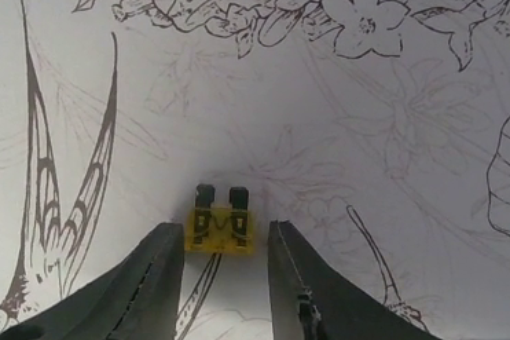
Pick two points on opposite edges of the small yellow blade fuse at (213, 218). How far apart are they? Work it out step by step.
True span: about 1.8 cm
Opposite edges: (189, 217), (254, 220)
Span in the image = sqrt((254 - 189)^2 + (220 - 217)^2) = 65 px
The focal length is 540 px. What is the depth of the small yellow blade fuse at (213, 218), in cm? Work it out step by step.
Depth = focal length * true span / span in the image = 540 * 1.8 / 65 = 15.0 cm
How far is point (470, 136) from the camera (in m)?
0.144
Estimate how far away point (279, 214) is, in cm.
15.0
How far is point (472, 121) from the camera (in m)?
0.142
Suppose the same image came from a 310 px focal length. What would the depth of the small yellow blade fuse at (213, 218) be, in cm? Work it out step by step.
Depth = focal length * true span / span in the image = 310 * 1.8 / 65 = 8.6 cm
